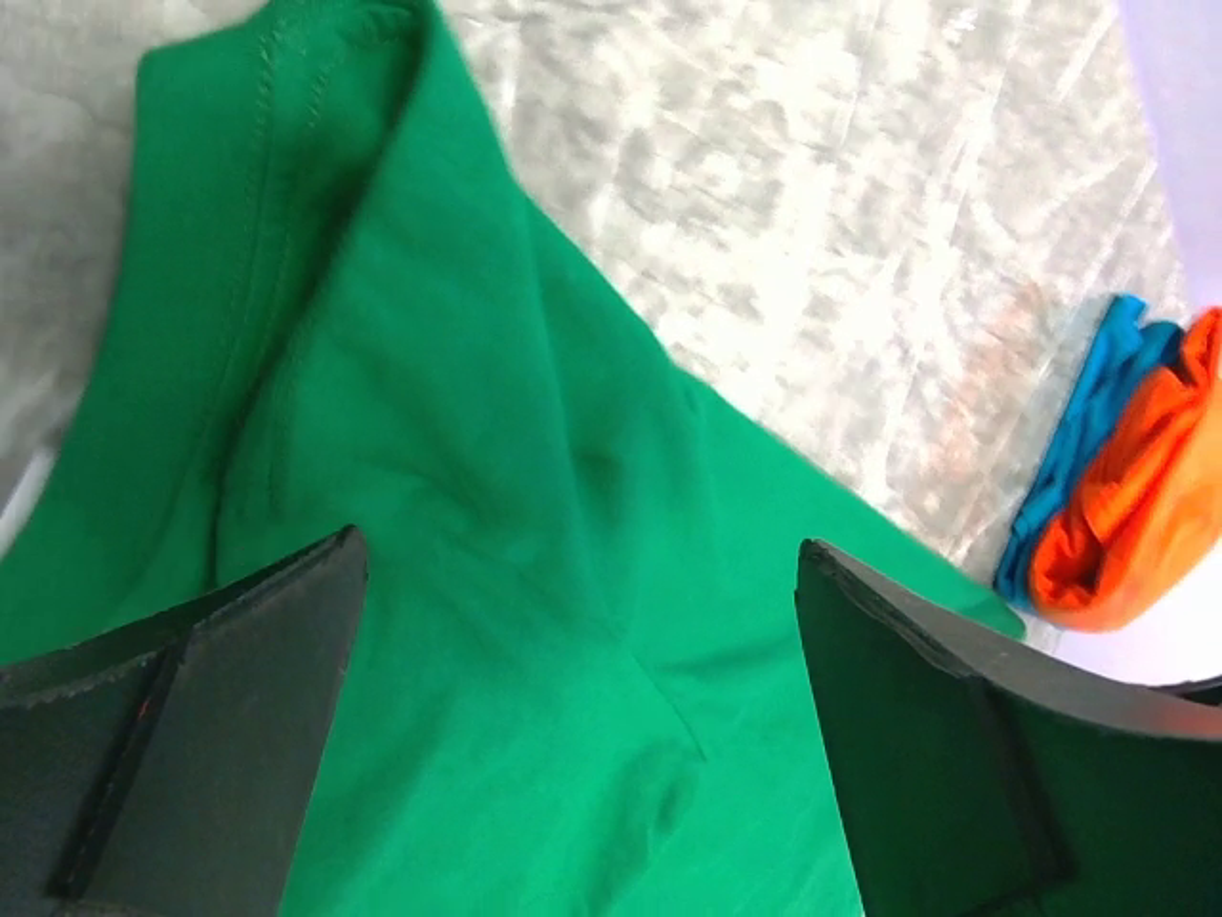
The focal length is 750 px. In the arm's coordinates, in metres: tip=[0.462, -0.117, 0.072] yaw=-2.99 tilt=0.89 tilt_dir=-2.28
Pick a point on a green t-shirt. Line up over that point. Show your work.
Green t-shirt: pixel (358, 335)
Going straight down, the gripper lands at: (451, 485)
Offset right in the picture: about -0.019 m
Offset up in the picture: about 0.039 m
Picture right, in the arm's axes = (cos(yaw), sin(yaw)) = (cos(-2.99), sin(-2.99)) = (-0.989, -0.151)
Picture up, in the arm's axes = (-sin(yaw), cos(yaw)) = (0.151, -0.989)
Move = offset right * picture right + offset up * picture up = -0.019 * (-0.989, -0.151) + 0.039 * (0.151, -0.989) = (0.025, -0.036) m
Goal = tip + move = (0.462, -0.117) + (0.025, -0.036) = (0.487, -0.153) m
Distance to move = sqrt(0.025^2 + (-0.036)^2) = 0.044 m
Lined up before the move (within 0.02 m)? 0.044 >= 0.02, so no
